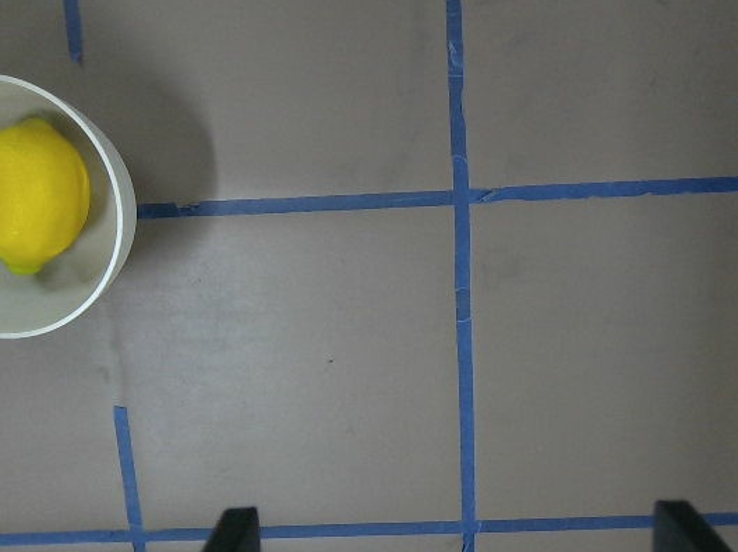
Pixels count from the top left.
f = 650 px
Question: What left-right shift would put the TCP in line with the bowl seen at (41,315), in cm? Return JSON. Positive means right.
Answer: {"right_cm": -23.3}

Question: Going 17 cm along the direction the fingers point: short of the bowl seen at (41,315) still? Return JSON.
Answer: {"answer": true}

